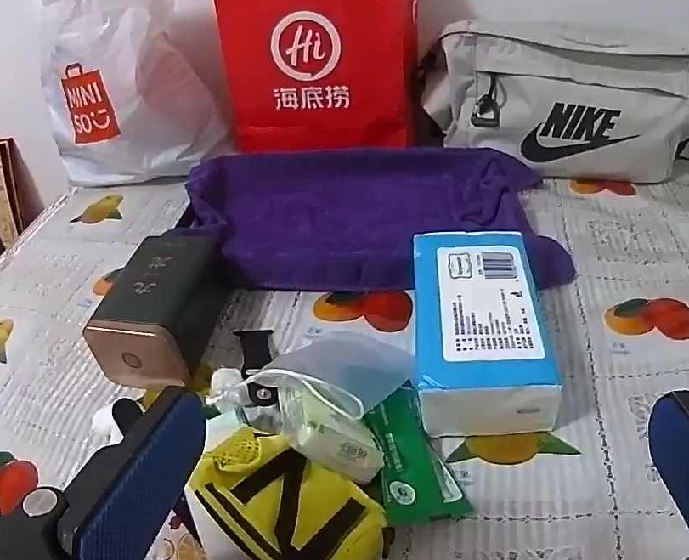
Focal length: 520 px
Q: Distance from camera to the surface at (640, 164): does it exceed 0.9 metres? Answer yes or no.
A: no
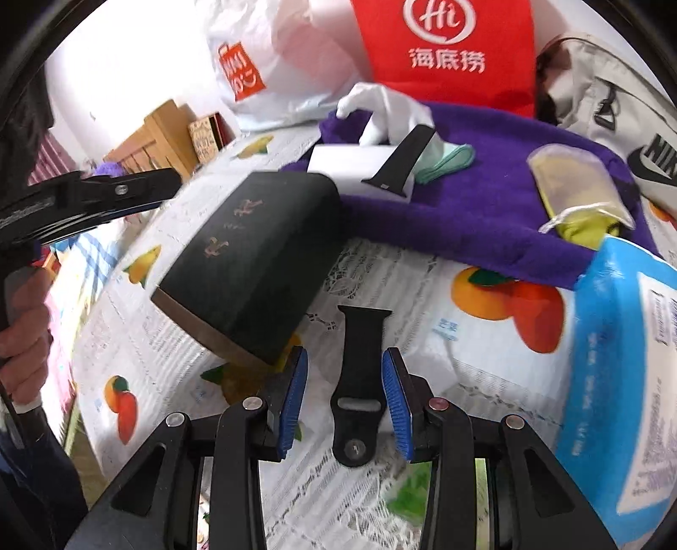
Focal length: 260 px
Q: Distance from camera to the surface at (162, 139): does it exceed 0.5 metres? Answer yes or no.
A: yes
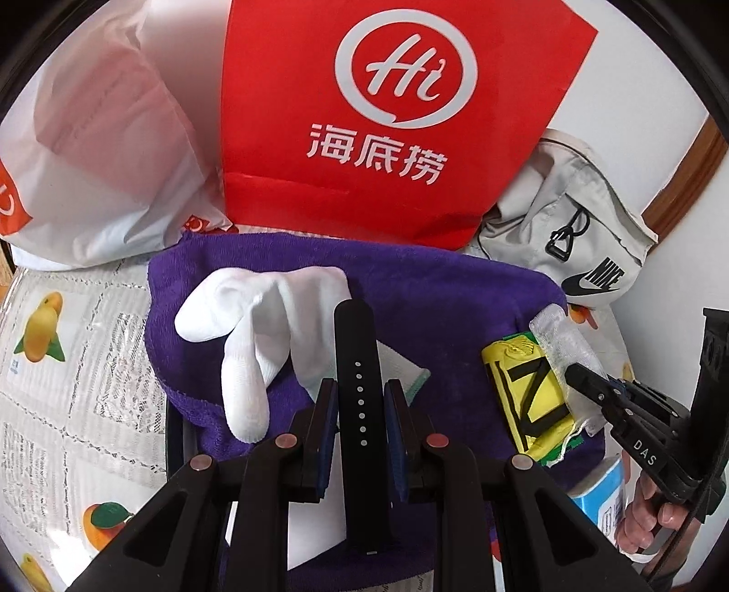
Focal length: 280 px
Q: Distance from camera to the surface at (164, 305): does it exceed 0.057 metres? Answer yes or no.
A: yes
